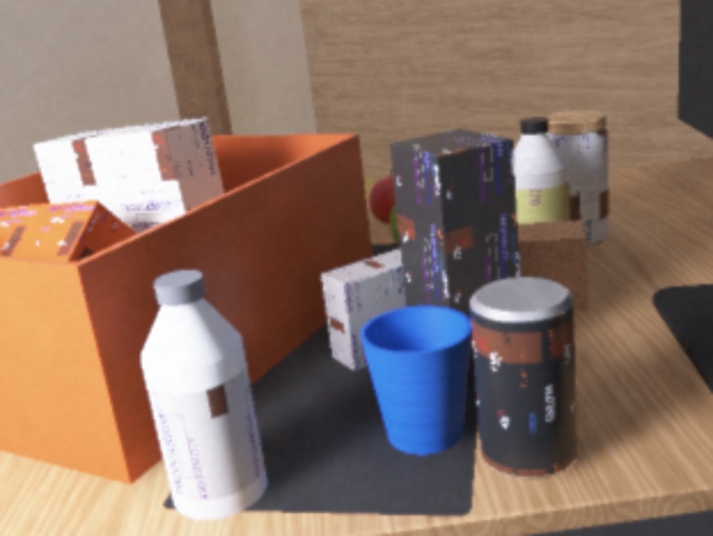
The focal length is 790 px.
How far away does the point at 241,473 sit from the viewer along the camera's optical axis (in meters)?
0.525

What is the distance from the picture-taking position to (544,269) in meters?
0.757

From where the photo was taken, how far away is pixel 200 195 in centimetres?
74.8

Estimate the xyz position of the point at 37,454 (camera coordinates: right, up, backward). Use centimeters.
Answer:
(-24.8, -14.5, -61.7)

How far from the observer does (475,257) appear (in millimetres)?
626

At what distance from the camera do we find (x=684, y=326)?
688 mm

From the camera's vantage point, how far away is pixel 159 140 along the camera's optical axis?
2.338 ft

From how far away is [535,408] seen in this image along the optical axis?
1.653ft

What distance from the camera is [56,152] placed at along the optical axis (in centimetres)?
78.3

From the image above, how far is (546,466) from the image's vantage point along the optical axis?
20.44 inches
